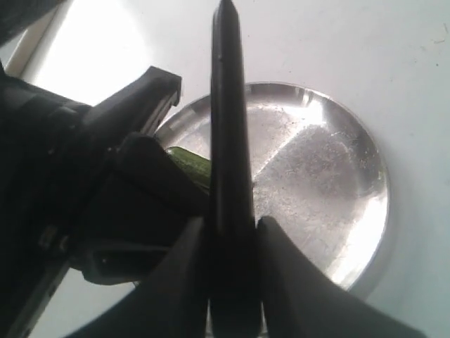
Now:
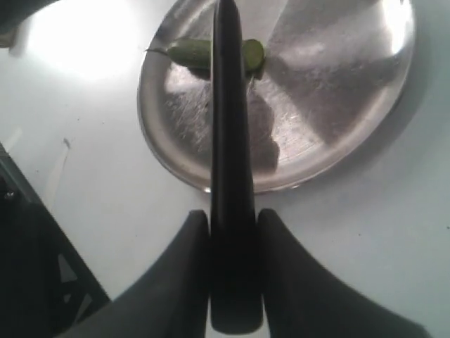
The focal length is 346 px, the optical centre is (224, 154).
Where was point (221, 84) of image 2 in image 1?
moved
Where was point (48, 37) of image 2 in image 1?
[46, 83]
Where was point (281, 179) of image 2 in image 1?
hidden
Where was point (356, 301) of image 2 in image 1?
on the gripper
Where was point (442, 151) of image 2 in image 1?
[396, 313]
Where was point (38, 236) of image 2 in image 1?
out of view
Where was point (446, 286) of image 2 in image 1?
out of view
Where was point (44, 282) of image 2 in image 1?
out of view
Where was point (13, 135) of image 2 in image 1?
out of view
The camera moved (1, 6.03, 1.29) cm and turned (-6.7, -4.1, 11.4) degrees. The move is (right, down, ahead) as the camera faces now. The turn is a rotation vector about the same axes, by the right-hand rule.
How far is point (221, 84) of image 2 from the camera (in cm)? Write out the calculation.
In image 1: it moved, so can't triangulate
Estimated depth ≈ 13.0 cm
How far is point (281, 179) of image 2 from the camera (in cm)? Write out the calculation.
In image 1: hidden, so can't triangulate
Estimated depth ≈ 27.4 cm
